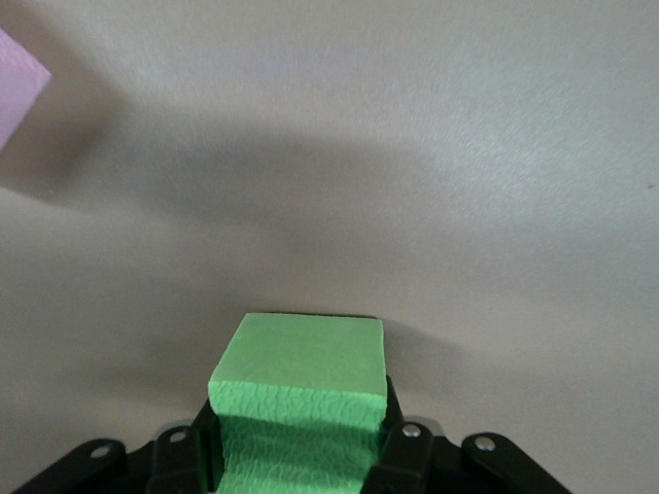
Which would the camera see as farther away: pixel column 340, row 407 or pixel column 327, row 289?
pixel column 327, row 289
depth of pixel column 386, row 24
151 millimetres
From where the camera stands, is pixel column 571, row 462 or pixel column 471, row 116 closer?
pixel column 471, row 116
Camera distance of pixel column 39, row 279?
187 millimetres
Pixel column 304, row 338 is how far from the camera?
157 millimetres
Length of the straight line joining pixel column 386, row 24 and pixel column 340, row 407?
140 millimetres
